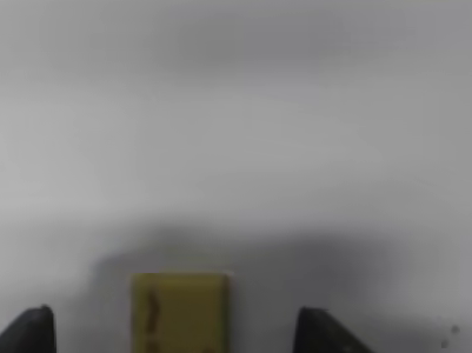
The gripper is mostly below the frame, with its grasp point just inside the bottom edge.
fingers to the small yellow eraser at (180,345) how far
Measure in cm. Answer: 1.0
